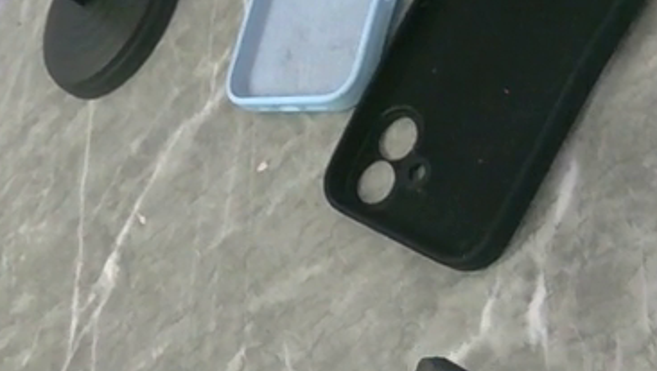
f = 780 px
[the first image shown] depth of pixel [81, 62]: 43.0 cm
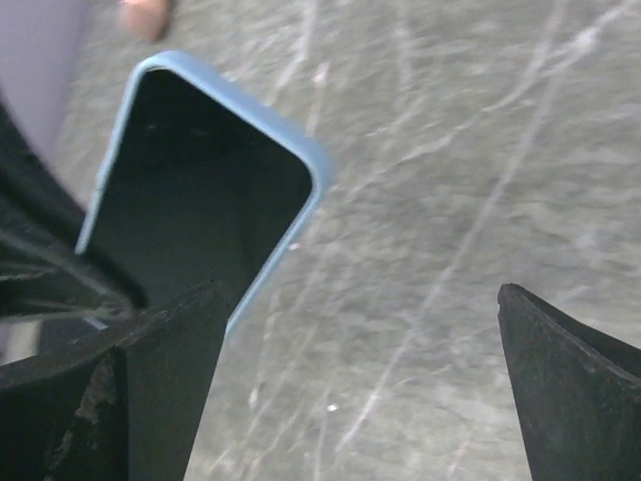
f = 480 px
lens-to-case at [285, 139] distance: 15.9 cm
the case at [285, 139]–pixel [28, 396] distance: 10.7 cm
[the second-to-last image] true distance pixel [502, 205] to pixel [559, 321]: 4.0 cm
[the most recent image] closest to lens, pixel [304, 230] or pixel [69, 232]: pixel [69, 232]
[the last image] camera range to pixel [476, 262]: 33.0 cm
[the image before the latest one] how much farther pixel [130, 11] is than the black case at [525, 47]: 13.8 cm
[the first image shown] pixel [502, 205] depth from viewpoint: 25.3 cm
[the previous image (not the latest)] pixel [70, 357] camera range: 37.2 cm
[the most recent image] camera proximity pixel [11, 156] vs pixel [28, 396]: pixel [28, 396]
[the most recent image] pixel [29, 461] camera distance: 7.3 cm
